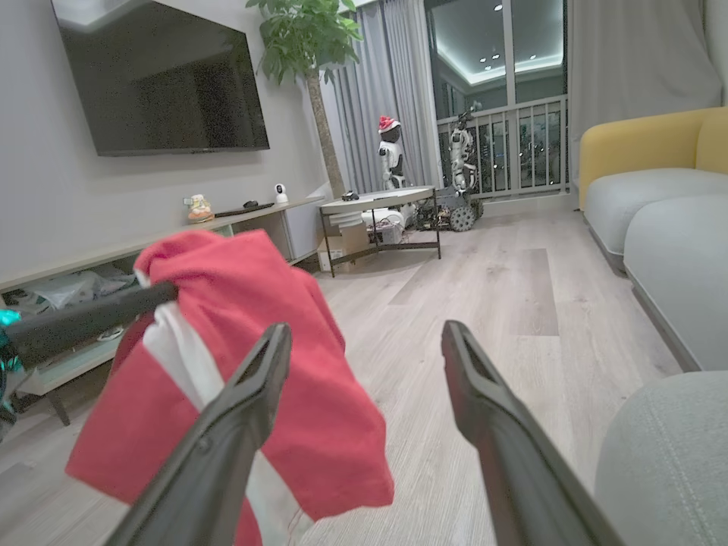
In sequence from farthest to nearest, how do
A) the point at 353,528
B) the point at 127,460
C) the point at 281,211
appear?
1. the point at 281,211
2. the point at 353,528
3. the point at 127,460

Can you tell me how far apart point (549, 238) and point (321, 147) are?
1854mm

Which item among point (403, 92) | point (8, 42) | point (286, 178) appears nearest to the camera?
point (8, 42)

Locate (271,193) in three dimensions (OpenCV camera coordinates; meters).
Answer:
(-0.672, -0.574, 2.761)

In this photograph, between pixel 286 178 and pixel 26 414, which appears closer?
pixel 26 414

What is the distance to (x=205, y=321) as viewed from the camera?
0.798 feet

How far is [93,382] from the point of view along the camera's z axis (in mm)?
1562

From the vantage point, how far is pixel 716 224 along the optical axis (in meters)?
0.972

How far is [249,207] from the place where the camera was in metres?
2.349

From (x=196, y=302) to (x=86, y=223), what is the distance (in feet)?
5.805

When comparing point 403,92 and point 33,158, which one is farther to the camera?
point 403,92

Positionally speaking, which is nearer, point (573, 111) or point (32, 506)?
point (32, 506)

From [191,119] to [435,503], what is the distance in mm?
2145

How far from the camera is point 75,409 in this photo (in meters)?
1.368

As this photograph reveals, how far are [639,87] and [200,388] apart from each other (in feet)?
12.561

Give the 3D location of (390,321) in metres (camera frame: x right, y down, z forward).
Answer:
(0.115, 0.211, 1.653)

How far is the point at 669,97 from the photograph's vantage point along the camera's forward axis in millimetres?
2811

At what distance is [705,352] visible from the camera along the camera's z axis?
814 millimetres

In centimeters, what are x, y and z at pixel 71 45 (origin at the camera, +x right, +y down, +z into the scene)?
(-121.2, -94.6, 152.9)

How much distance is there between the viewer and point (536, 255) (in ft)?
7.272

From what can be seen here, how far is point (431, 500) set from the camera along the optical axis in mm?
741

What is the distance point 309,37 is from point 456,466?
2798 millimetres

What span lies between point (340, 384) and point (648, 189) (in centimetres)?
189.1
